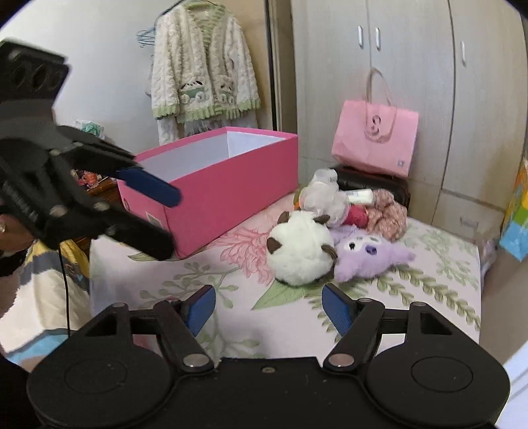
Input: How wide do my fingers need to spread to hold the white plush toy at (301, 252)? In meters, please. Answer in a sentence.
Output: The white plush toy at (301, 252) is roughly 0.070 m across.
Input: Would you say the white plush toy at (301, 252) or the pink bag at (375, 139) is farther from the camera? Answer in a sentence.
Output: In this photo, of the white plush toy at (301, 252) and the pink bag at (375, 139), the more distant one is the pink bag.
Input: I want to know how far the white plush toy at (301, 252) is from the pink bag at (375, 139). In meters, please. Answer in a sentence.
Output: The Euclidean distance from the white plush toy at (301, 252) to the pink bag at (375, 139) measures 0.770 m.
